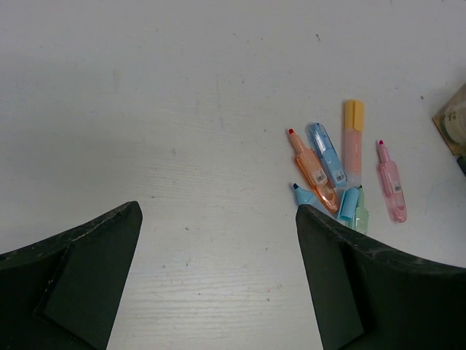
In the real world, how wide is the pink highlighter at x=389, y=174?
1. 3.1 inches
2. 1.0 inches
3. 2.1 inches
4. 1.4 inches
2.
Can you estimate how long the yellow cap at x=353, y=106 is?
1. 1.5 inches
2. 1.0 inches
1.
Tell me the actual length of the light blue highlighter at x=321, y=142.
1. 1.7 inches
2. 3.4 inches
2.
